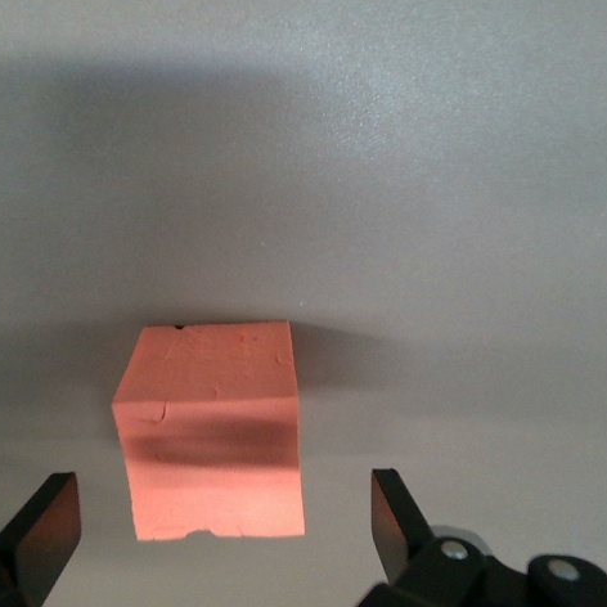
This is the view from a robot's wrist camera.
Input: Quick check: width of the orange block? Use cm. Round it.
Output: 6
